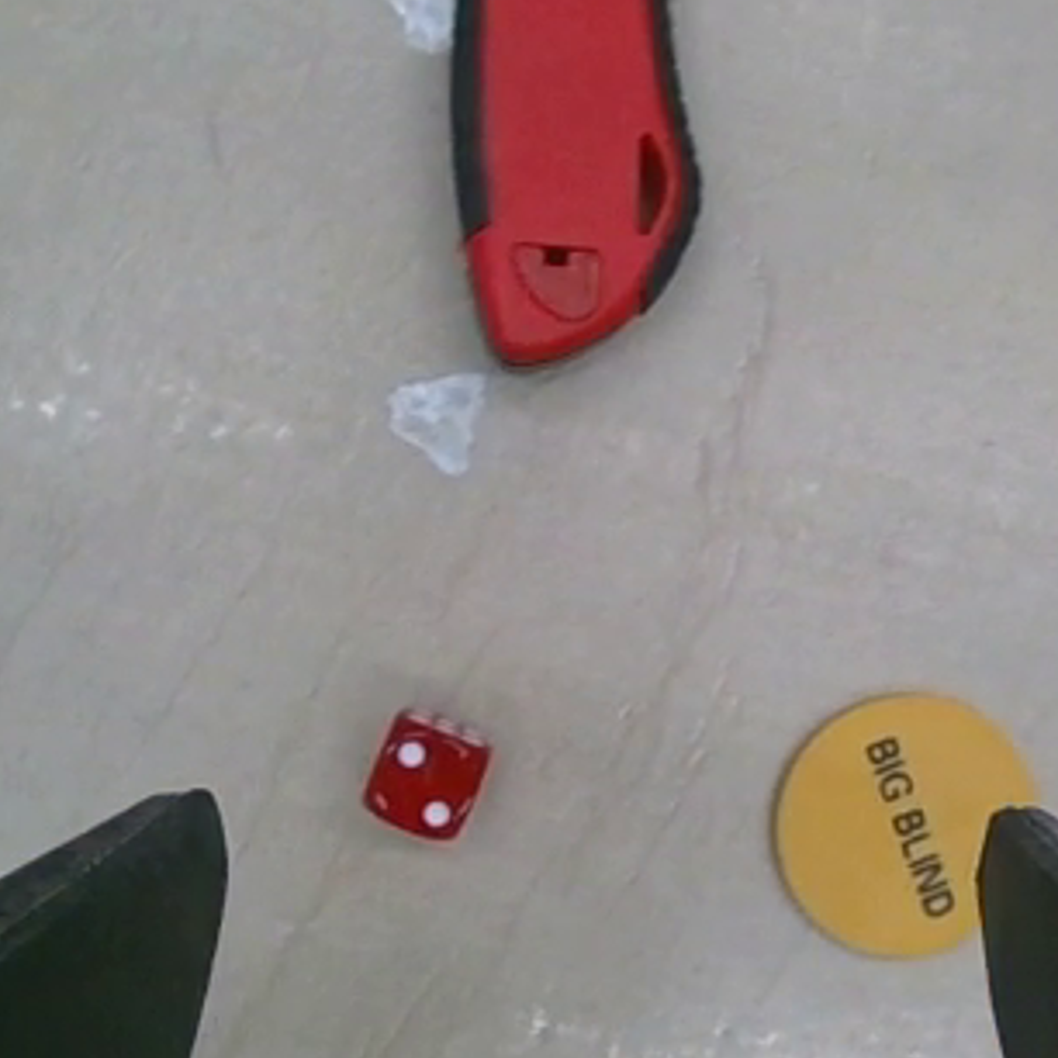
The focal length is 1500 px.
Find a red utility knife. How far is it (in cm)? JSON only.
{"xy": [565, 105], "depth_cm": 23.8}
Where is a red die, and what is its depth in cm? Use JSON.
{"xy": [433, 755], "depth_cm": 24.6}
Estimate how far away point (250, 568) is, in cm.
25.7
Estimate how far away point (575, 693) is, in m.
0.27
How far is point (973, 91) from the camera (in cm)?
26.6
